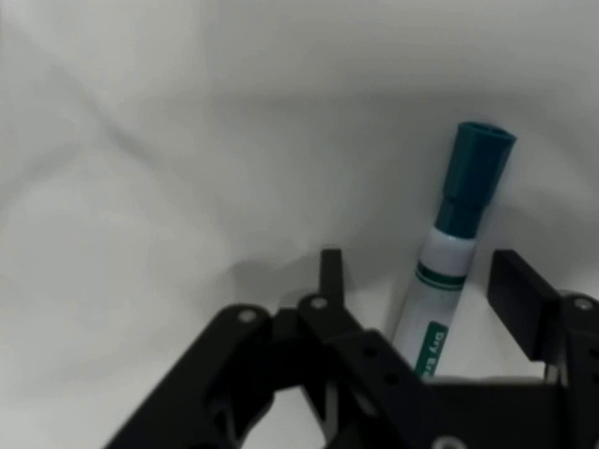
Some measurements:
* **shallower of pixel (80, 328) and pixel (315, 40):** pixel (315, 40)
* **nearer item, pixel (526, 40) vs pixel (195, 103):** pixel (526, 40)
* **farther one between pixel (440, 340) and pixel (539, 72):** pixel (440, 340)
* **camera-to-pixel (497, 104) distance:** 14.1 centimetres
